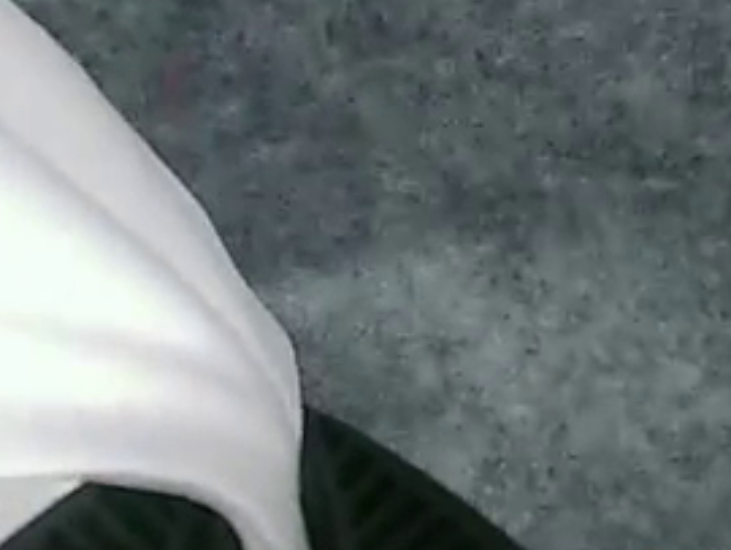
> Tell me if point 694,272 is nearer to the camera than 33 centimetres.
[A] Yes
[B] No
[A] Yes
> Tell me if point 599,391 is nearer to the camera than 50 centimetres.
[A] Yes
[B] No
[A] Yes
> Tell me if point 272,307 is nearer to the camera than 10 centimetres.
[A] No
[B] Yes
[A] No
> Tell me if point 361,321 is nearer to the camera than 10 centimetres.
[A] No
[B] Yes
[A] No
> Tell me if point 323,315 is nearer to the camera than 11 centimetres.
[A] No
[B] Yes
[A] No
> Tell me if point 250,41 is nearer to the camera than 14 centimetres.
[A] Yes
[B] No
[B] No
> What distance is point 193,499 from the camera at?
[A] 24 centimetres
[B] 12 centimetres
[B] 12 centimetres
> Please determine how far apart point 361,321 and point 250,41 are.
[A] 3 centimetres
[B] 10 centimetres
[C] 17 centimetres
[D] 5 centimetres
[D] 5 centimetres
